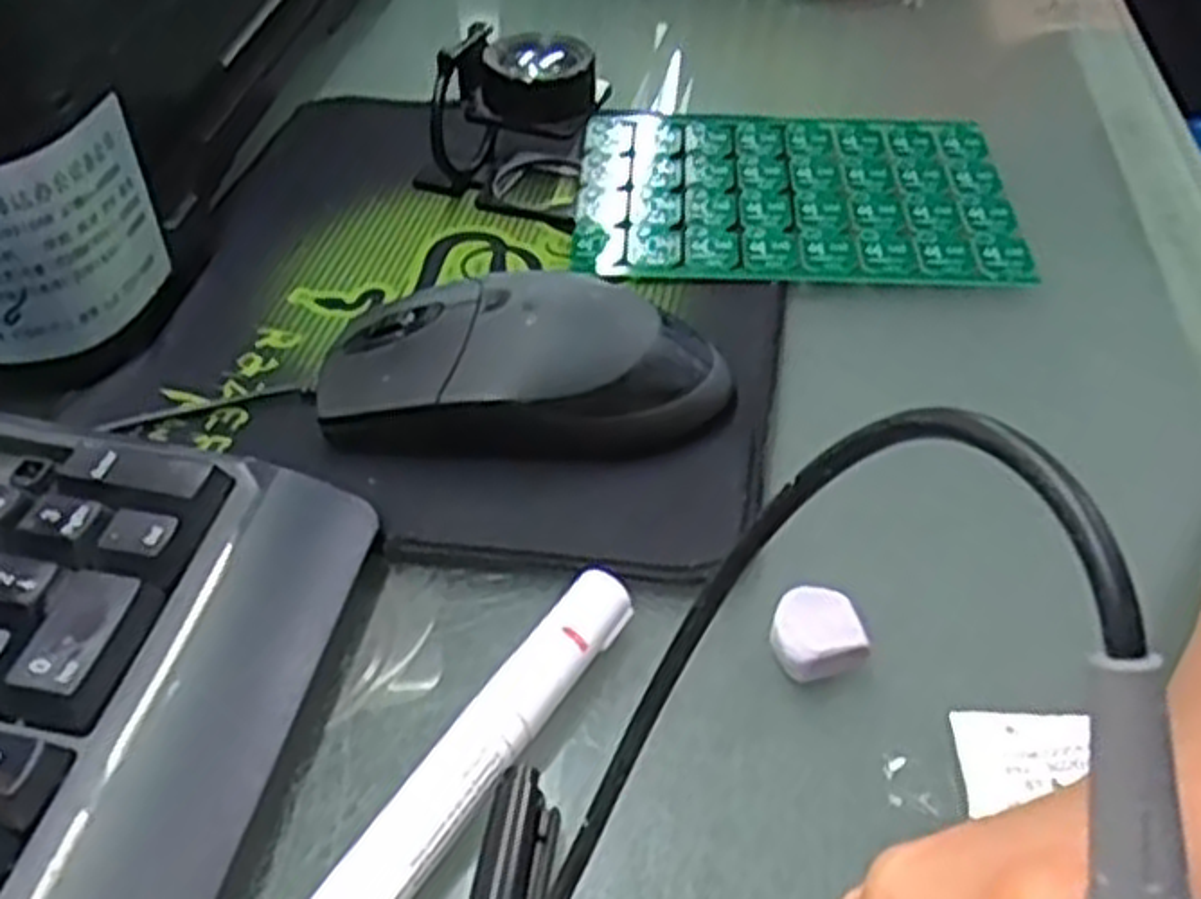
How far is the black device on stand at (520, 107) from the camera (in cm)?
41.2
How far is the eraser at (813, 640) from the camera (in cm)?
26.8
